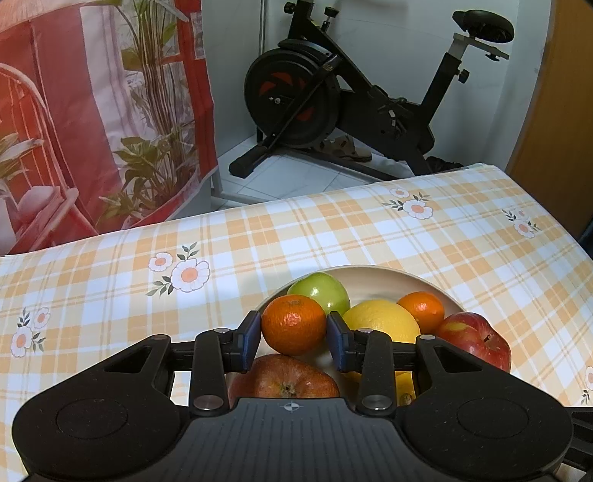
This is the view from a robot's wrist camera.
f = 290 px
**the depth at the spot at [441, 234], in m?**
0.296 meters

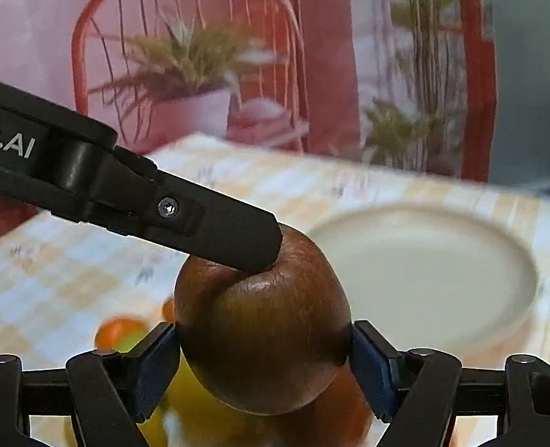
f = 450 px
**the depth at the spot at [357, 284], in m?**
0.359 meters

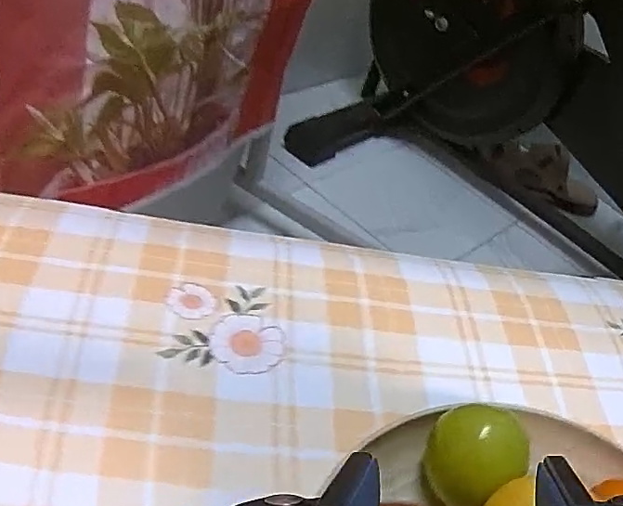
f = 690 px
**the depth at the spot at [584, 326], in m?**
0.408 meters

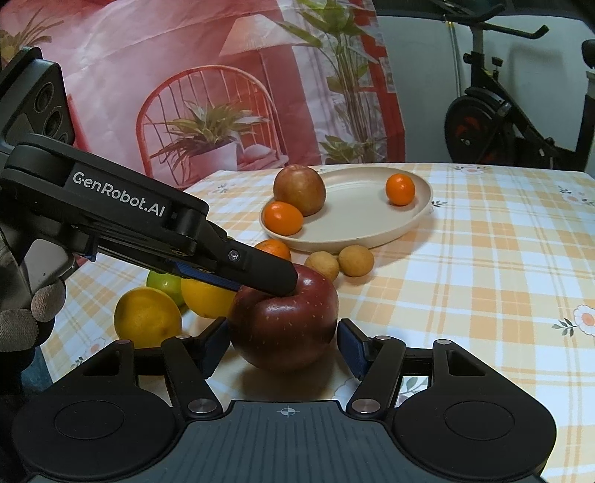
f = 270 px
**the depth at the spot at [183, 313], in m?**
0.245 meters

